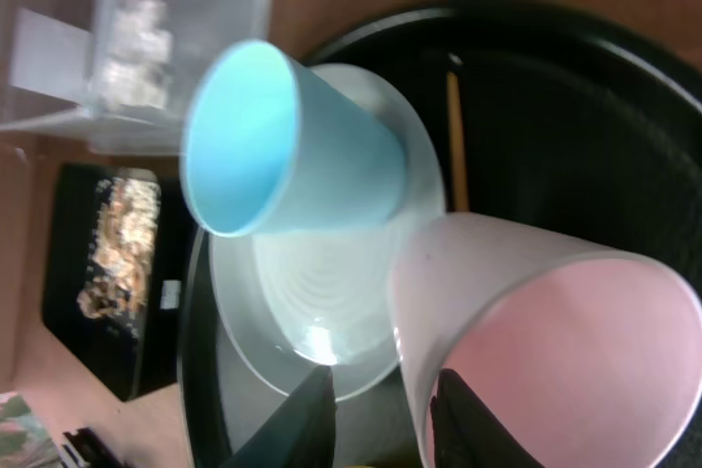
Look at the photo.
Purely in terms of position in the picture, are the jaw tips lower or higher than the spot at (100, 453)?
Higher.

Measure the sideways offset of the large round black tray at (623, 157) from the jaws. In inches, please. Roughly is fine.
4in to the right.

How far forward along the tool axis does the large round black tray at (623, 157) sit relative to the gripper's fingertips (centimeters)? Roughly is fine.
9cm.

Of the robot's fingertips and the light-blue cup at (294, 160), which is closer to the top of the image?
The light-blue cup at (294, 160).

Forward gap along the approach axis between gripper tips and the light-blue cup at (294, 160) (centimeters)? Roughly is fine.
7cm.

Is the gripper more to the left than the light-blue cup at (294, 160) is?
No.

